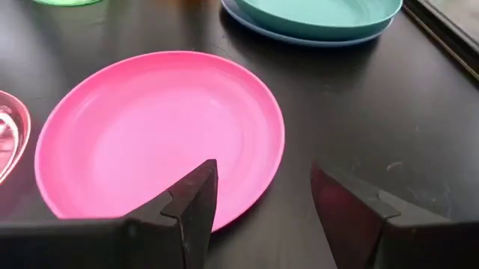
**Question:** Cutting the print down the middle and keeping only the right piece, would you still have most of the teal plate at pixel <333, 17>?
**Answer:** yes

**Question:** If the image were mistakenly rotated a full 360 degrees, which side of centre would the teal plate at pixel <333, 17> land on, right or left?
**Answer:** right

